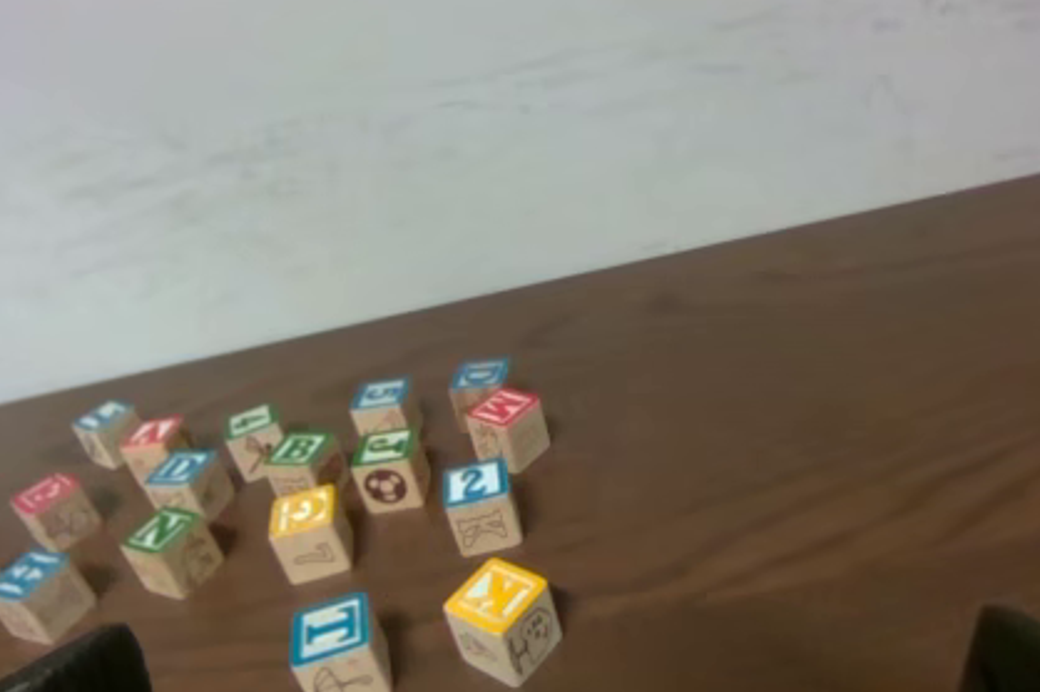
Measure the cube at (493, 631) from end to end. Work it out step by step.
True size ≈ 4.4 cm
Edges: (465, 660), (543, 582)
Size in the image = √((543 − 465)² + (660 − 582)²) = 110 px
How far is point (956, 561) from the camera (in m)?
0.308
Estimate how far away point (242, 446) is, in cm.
45.2
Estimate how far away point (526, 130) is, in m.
0.566
